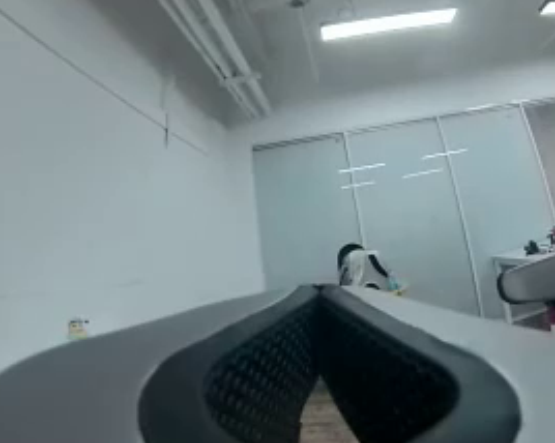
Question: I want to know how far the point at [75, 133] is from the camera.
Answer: 4.7 feet.

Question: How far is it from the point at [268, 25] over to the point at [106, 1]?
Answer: 6.5 feet.

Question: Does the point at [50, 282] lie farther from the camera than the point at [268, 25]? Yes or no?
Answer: No.

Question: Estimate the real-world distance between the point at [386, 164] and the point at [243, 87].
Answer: 5.8 feet.

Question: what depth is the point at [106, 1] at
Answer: 5.2 feet.

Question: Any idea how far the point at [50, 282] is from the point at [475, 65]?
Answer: 14.6 feet.

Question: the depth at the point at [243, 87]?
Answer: 9.7 feet.

